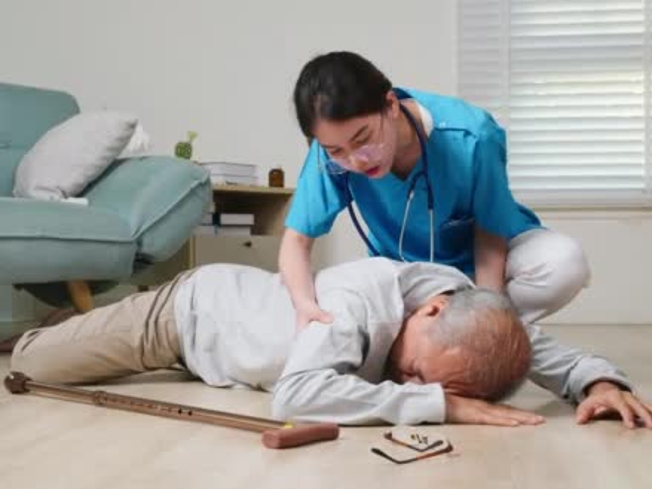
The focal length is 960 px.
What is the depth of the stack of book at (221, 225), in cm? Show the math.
Edge pixels: (200, 224), (254, 225)
Actual size ≈ 18.9 cm
Size in pixels = √((254 − 200)² + (225 − 224)²) = 54 px
Distance = focal length × actual size / size in pixels = 960 × 18.9 / 54 = 336.0 cm
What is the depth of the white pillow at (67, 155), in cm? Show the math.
Edge pixels: (27, 197), (116, 112)
Actual size ≈ 35.5 cm
Size in pixels = √((116 − 27)² + (197 − 112)²) = 123 px
Distance = focal length × actual size / size in pixels = 960 × 35.5 / 123 = 277.1 cm
